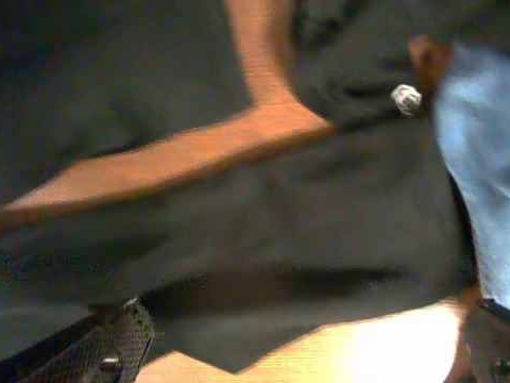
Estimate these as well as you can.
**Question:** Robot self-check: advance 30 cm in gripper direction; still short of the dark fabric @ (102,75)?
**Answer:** No

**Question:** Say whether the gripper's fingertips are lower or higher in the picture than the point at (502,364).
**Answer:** Higher

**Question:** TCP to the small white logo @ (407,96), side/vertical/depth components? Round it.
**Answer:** 7 cm to the right, 3 cm up, 17 cm forward

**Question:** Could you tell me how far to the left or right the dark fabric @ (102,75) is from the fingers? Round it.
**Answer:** 15 cm to the left

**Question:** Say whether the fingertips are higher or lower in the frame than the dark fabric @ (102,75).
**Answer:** Lower

